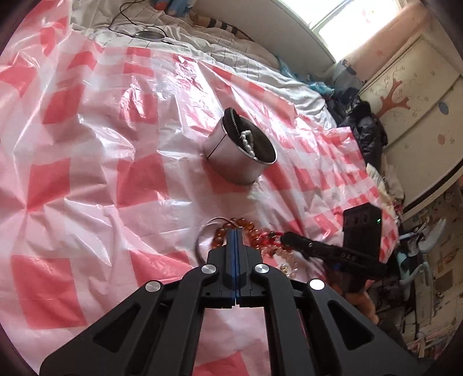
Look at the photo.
Q: How wide does the round metal tin measure?
A: 86 mm
Q: How far is the white quilt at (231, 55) to the round metal tin at (231, 162)?
A: 624 mm
Q: How far off is the round metal tin from whoever took this picture?
A: 221 mm
